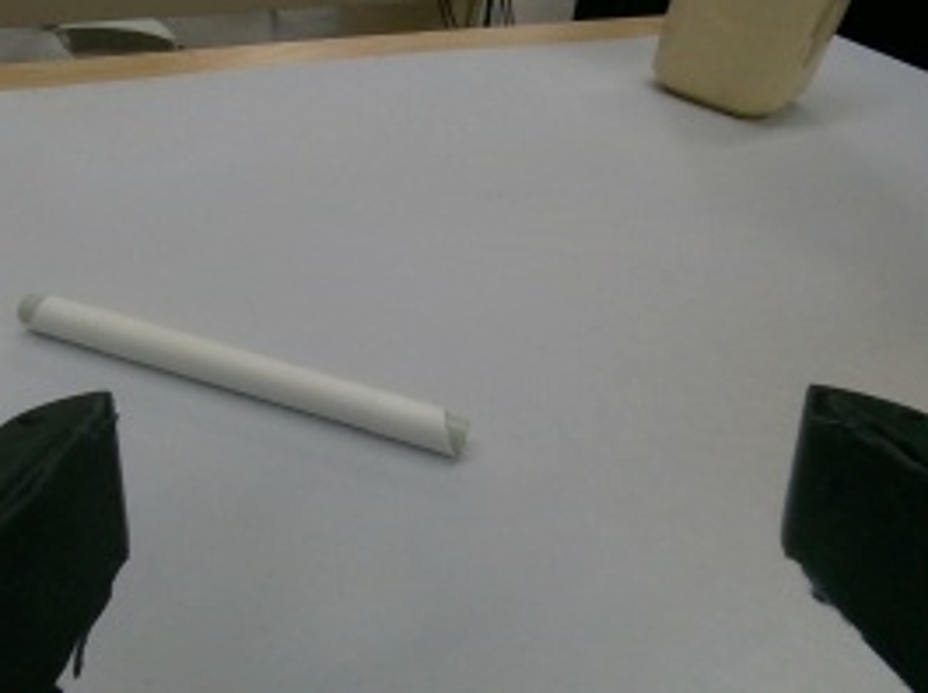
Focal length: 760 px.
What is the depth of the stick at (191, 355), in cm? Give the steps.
Actual size ~ 14.3 cm
Endpoints: (24, 305), (463, 438)
Size in pixels = sqrt((463 - 24)**2 + (438 - 305)**2) = 459 px
Distance from the camera = focal length * actual size / size in pixels = 760 * 14.3 / 459 = 23.7 cm
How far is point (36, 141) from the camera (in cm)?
34.6
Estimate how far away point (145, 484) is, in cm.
20.2
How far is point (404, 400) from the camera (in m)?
0.220
